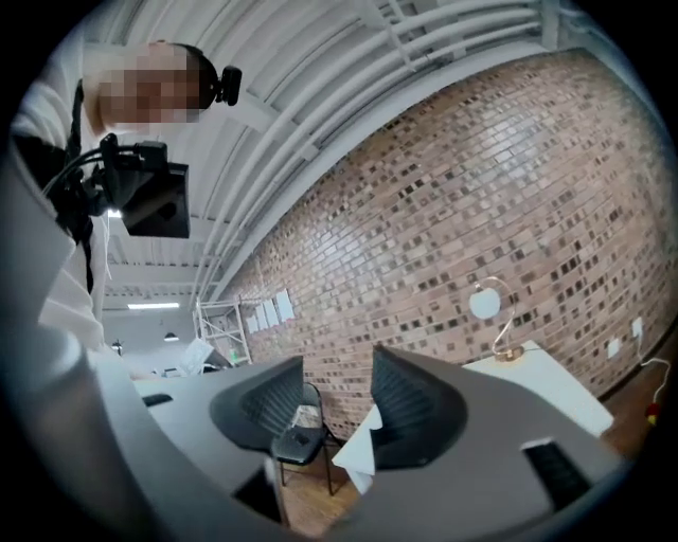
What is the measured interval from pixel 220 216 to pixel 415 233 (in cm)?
184.4

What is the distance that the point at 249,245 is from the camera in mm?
2056

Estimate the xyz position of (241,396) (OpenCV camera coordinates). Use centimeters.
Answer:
(-3.8, 5.0, 4.7)

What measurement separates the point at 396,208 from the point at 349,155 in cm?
65.9

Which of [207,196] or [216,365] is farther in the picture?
[207,196]

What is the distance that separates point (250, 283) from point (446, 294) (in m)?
2.182

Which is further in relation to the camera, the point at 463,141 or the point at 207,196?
the point at 207,196

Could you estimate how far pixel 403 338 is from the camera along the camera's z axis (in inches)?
34.22

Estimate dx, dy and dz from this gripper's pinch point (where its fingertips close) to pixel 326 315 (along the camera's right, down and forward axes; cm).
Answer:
(-8.5, 31.6, 110.5)

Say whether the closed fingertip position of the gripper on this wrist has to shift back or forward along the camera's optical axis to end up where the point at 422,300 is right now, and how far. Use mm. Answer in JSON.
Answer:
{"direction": "forward", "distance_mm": 712}

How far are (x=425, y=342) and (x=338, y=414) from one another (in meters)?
1.044

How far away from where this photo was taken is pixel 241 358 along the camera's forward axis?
1.938m

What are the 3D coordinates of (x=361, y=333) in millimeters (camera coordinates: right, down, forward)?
(158, 444, 1032)

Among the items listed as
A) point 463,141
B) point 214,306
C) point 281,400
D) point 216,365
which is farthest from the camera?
point 214,306

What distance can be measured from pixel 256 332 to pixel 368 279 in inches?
68.41

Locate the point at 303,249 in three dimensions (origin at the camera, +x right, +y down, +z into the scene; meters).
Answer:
(-0.311, -0.174, 1.391)

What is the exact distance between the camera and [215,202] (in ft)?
5.687

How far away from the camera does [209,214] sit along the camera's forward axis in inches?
71.99

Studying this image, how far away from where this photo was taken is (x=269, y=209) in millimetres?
1773

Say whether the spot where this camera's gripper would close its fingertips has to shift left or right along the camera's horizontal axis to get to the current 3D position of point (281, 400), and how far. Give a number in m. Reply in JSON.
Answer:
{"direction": "left", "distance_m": 0.025}

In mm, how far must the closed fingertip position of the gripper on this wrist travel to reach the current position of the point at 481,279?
900

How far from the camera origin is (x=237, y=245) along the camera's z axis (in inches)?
87.34

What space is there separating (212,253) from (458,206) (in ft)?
9.598

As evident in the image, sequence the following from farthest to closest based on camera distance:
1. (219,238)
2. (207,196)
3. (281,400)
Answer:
1. (219,238)
2. (207,196)
3. (281,400)

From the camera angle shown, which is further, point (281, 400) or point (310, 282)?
point (310, 282)

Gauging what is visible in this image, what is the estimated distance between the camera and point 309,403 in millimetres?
1031

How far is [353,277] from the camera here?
3.566ft
